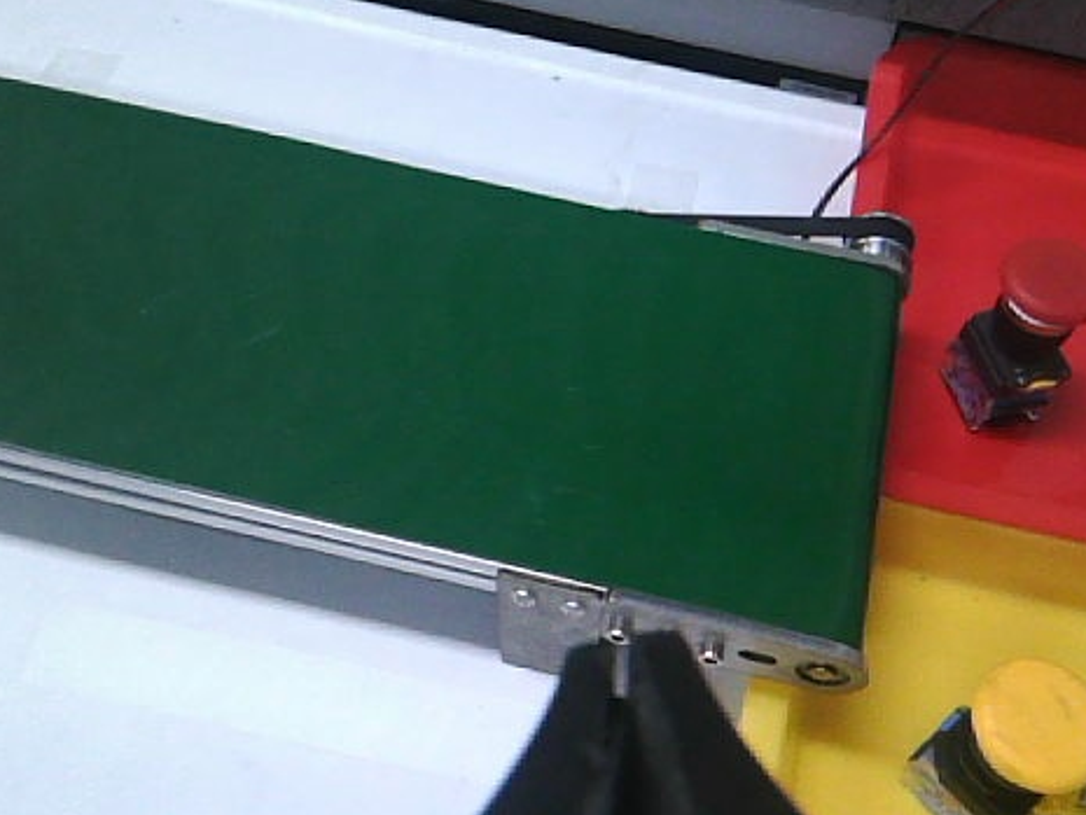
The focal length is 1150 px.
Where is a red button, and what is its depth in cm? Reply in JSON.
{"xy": [1052, 279], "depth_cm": 41.3}
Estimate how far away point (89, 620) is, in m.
0.401
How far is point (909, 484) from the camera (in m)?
0.416
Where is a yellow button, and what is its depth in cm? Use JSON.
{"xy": [1040, 729], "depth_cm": 32.3}
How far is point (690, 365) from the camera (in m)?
0.391
